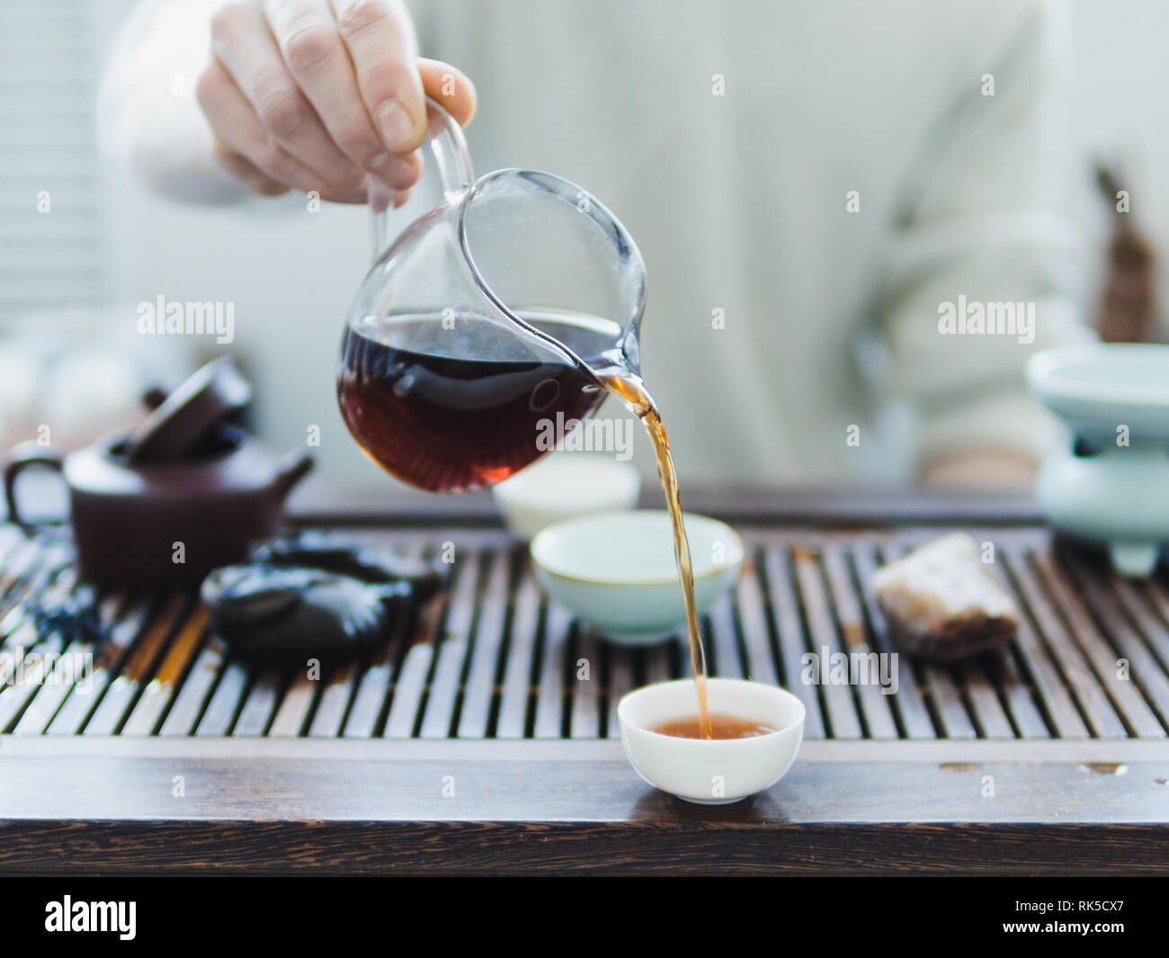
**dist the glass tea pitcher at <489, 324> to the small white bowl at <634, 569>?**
20.3 cm

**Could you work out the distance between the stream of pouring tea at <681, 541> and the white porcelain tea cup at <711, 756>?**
8.4 cm

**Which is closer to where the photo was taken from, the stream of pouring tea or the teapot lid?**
The stream of pouring tea

